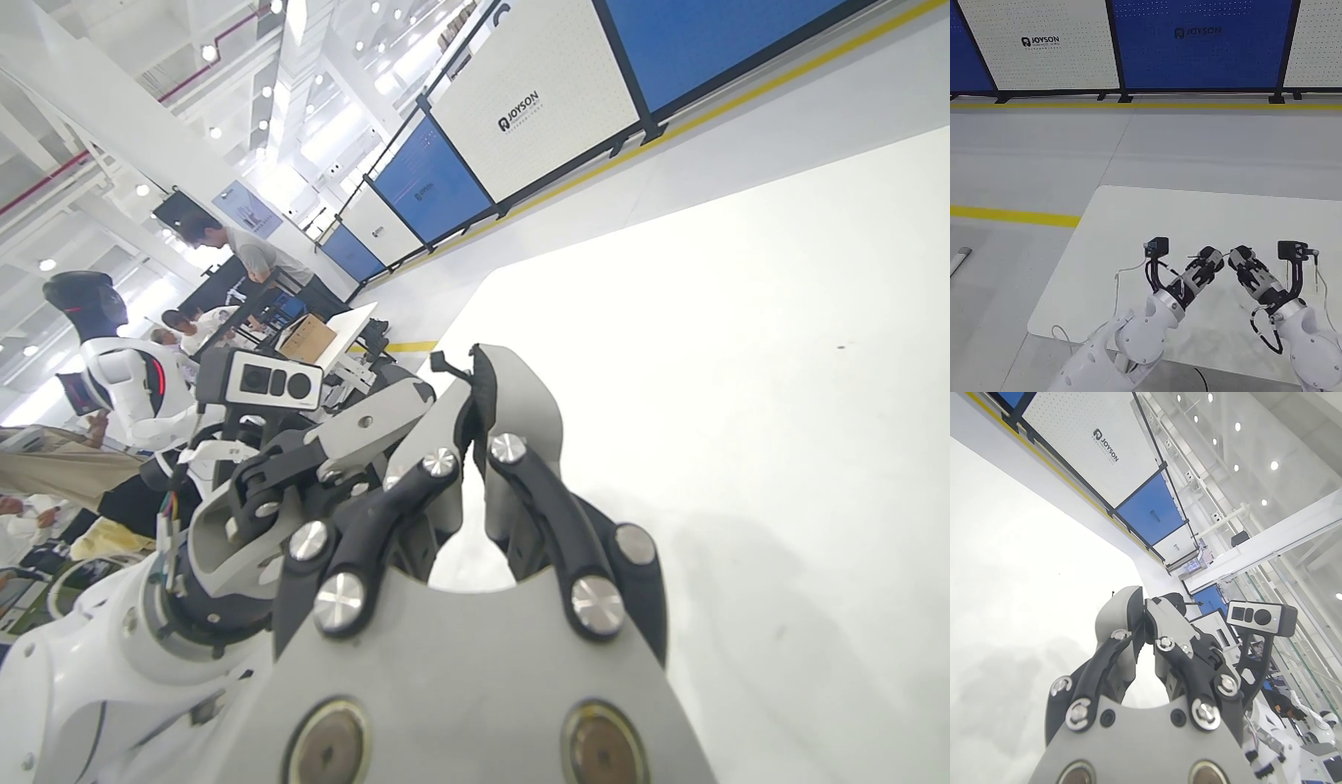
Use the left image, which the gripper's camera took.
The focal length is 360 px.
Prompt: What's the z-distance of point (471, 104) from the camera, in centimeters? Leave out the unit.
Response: 234

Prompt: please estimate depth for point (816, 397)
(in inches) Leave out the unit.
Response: 8

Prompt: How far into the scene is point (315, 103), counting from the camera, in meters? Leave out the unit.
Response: 4.39

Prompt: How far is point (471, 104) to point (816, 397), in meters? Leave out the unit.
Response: 2.87

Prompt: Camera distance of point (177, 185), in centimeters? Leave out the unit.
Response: 396

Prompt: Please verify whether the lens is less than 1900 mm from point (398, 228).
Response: No.

